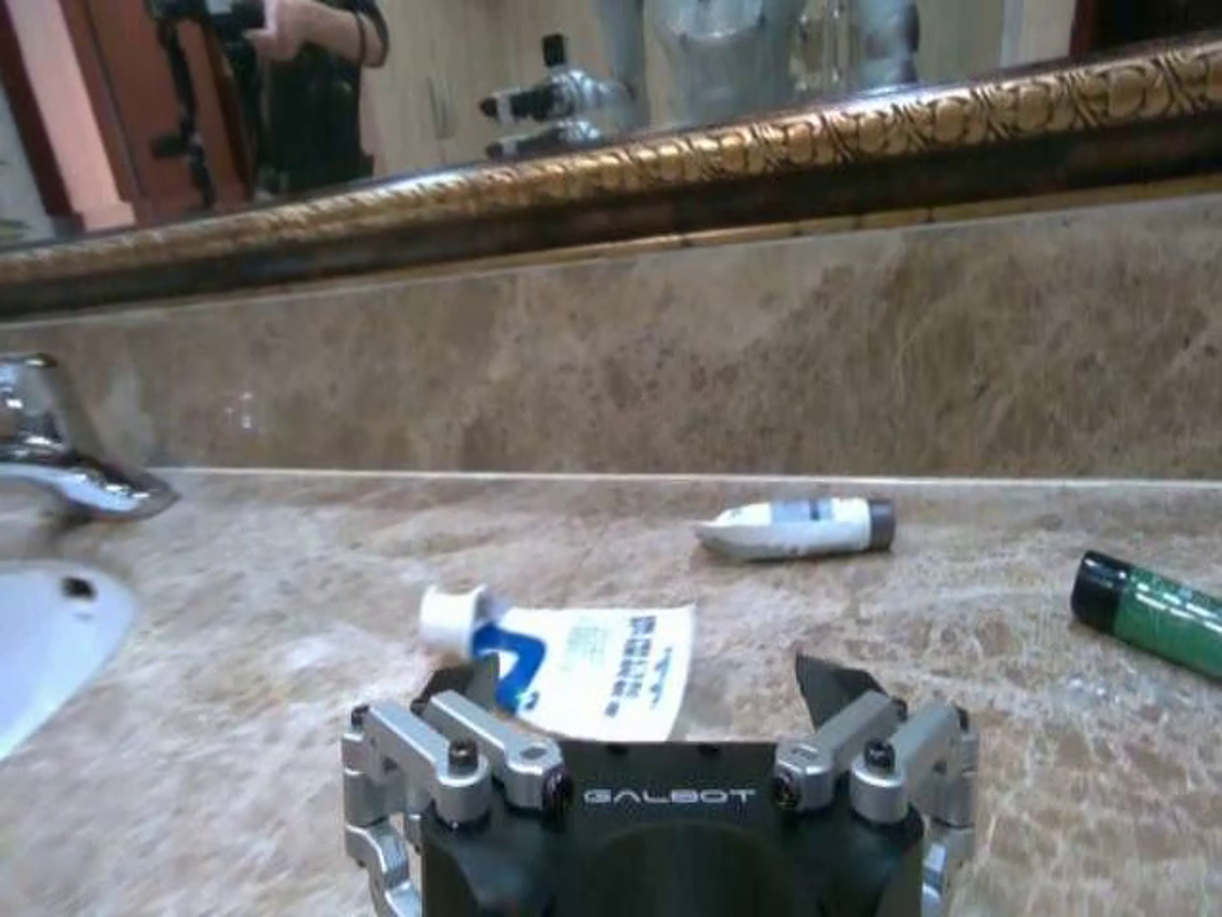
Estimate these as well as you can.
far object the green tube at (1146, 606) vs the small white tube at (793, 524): small white tube
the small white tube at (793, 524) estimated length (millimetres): 108
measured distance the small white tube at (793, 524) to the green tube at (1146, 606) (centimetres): 15
